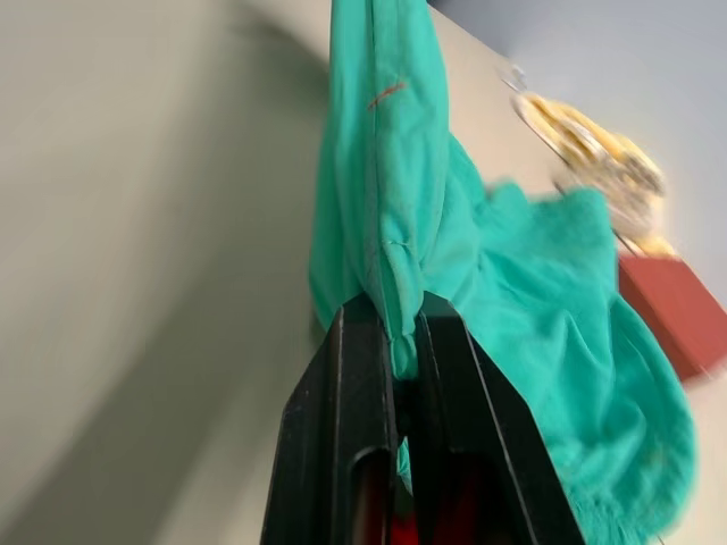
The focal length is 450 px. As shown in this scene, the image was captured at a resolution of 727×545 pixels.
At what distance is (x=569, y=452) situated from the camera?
0.686ft

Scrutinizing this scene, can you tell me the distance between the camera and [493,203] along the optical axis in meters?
0.33

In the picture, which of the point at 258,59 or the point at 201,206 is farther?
the point at 258,59

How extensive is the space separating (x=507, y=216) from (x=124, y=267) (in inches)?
10.00

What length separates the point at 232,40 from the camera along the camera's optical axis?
1.017 ft

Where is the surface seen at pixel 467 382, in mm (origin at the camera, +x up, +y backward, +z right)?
(-17, -66, 15)

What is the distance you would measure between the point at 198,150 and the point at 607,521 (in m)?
0.26

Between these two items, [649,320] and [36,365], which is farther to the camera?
[649,320]

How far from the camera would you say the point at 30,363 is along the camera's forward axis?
0.417 feet

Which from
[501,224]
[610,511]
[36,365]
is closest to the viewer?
[36,365]

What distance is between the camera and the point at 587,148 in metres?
0.66

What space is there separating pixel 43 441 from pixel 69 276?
5.5 centimetres

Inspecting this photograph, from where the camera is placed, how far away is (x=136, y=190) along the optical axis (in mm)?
187

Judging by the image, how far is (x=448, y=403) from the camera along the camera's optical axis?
0.06 meters

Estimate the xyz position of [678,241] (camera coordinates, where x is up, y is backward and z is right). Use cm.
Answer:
(3.8, -61.5, 43.9)

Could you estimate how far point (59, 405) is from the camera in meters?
0.12

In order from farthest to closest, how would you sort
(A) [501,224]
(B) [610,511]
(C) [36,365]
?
1. (A) [501,224]
2. (B) [610,511]
3. (C) [36,365]

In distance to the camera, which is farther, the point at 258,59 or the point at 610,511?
the point at 258,59

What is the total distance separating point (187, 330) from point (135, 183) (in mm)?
73

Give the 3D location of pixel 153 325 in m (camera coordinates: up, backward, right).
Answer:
(-0.020, -0.156, -0.074)

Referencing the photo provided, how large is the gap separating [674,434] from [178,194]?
10.96 inches

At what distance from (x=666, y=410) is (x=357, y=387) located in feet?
0.84

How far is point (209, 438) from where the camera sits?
14.4 cm
